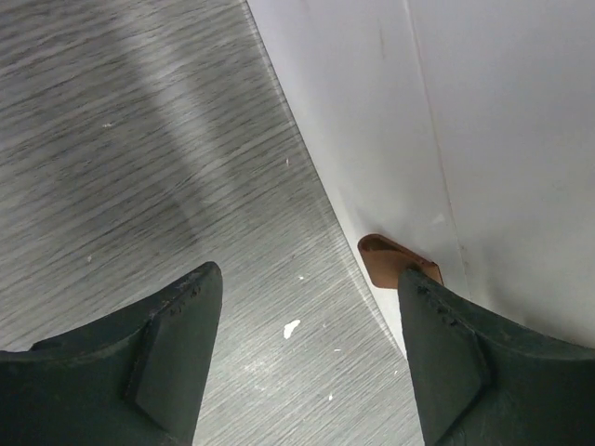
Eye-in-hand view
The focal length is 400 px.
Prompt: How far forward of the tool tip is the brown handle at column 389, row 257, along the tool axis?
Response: Looks like 0.5 centimeters.

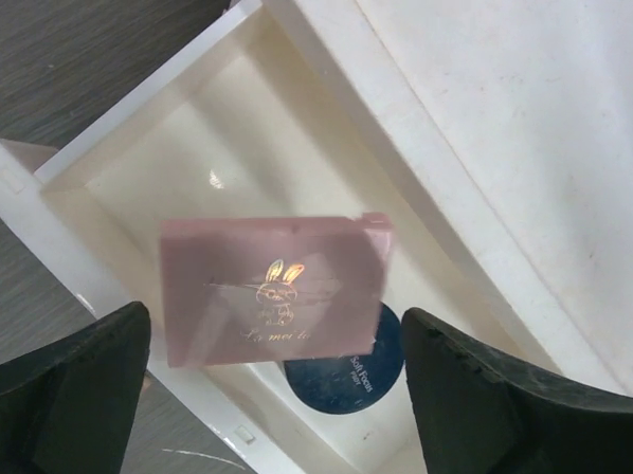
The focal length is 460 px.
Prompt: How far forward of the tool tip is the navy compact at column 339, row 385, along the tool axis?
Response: Looks like 1.4 centimeters.

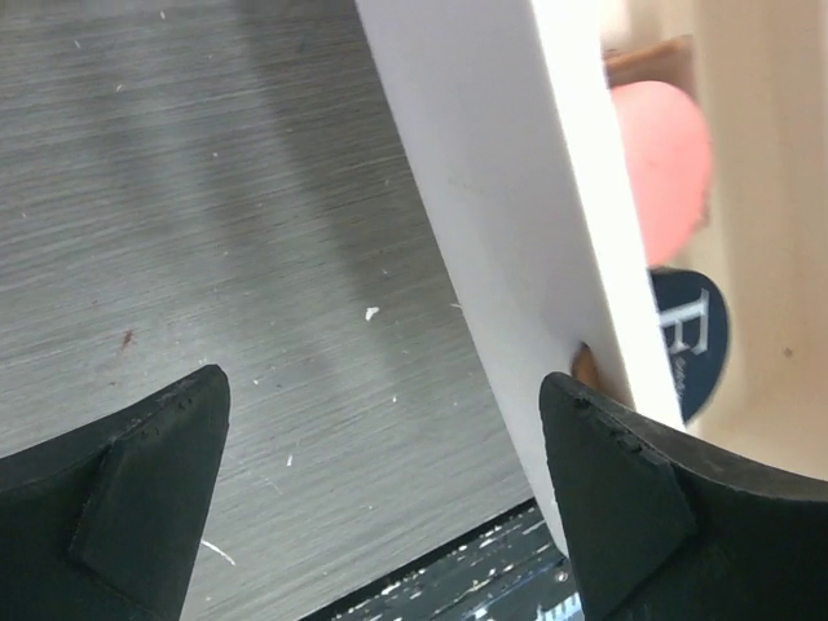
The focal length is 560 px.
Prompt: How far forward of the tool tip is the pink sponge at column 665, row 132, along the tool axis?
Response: Looks like 6.2 centimeters.

